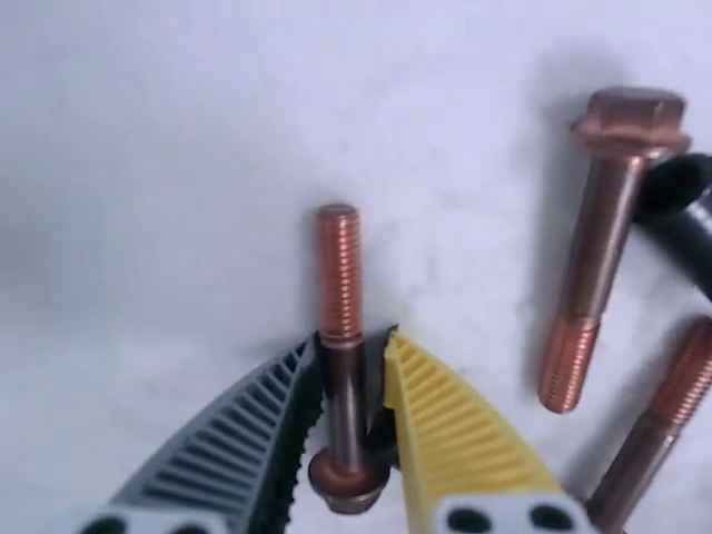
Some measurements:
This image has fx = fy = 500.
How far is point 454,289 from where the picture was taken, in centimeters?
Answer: around 11.6cm
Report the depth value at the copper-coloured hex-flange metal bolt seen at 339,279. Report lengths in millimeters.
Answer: around 106mm
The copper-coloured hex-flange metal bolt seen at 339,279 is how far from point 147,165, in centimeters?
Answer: around 4.6cm
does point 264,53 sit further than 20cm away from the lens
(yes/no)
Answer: no
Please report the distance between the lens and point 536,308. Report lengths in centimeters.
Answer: around 11.9cm
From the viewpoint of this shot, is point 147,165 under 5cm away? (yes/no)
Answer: no
